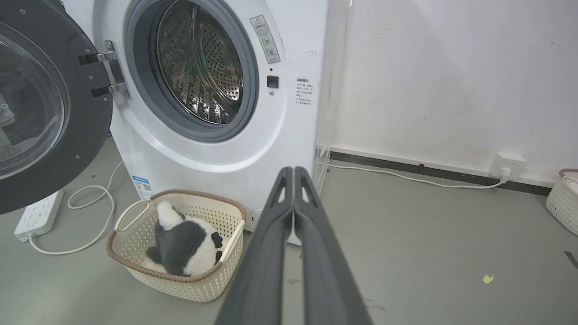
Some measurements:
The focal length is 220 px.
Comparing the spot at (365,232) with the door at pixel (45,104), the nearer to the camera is the door at pixel (45,104).
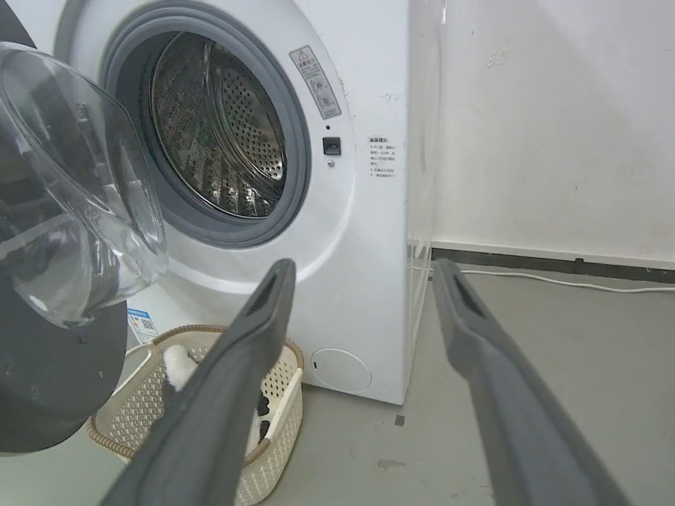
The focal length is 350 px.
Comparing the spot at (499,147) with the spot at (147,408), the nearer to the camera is the spot at (147,408).
